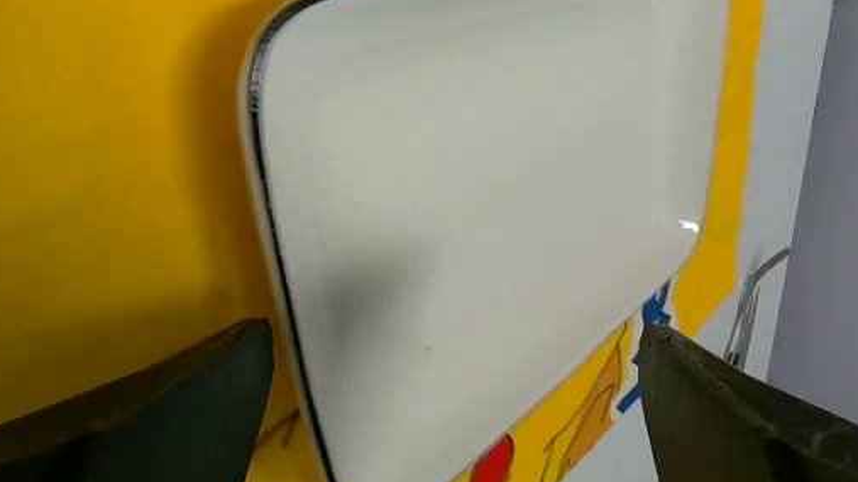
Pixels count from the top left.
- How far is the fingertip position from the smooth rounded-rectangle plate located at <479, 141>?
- 4 in.
